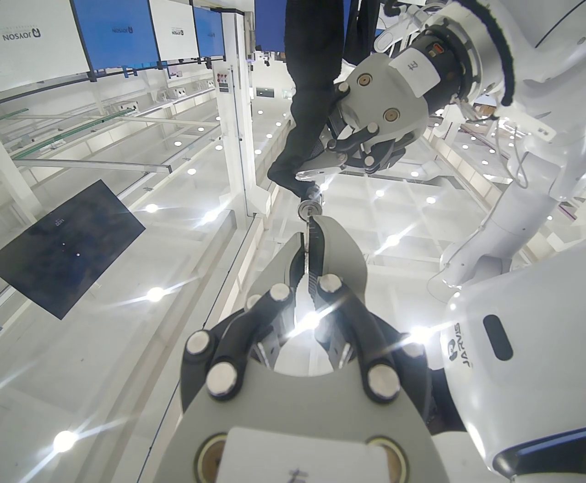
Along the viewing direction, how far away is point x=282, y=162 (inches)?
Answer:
Around 8.2 inches.
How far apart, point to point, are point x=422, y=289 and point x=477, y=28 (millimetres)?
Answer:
My estimate is 4495 millimetres.
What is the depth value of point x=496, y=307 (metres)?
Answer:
Depth: 0.301 metres.
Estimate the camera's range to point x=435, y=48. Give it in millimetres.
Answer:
I'd say 163 millimetres.
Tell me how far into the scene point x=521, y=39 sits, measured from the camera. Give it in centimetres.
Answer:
It's about 15.1 centimetres away.
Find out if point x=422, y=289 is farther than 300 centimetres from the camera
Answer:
Yes
